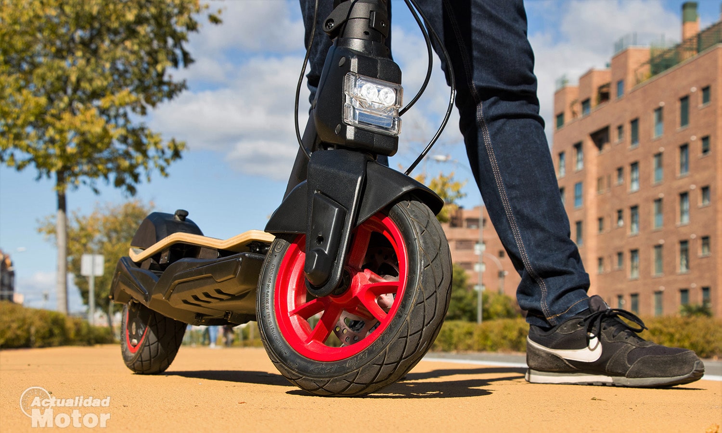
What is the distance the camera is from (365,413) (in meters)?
1.76

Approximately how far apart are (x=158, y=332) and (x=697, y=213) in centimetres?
4095

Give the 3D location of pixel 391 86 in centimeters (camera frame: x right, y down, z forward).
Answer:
(9, -40, 231)

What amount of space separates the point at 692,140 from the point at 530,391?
136 feet

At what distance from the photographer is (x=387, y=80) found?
231 cm

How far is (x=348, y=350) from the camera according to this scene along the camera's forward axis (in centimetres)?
212

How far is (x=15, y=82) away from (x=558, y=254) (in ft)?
47.2

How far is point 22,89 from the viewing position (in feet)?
49.2

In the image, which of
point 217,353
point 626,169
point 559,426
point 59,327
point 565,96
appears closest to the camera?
point 559,426

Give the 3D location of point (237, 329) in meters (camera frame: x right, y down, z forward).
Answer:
(-6.01, 5.47, 36.25)

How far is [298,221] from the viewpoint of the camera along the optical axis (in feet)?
7.62

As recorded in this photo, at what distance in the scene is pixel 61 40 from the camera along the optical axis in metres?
15.8

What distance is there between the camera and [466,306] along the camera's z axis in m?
59.1

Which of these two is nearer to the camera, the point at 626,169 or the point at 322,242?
the point at 322,242

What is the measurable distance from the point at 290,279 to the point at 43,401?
0.78m

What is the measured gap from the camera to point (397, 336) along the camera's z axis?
2.01 metres

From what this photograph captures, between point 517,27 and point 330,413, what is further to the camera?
point 517,27

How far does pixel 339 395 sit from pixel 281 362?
0.23m

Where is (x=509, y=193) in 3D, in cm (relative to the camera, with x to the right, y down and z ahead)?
(62, -10, 312)

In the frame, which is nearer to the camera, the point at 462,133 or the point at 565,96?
the point at 462,133

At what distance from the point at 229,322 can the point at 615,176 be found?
49.3 metres

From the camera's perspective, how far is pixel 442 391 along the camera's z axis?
2547 millimetres

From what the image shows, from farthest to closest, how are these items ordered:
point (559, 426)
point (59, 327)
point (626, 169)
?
point (626, 169) → point (59, 327) → point (559, 426)
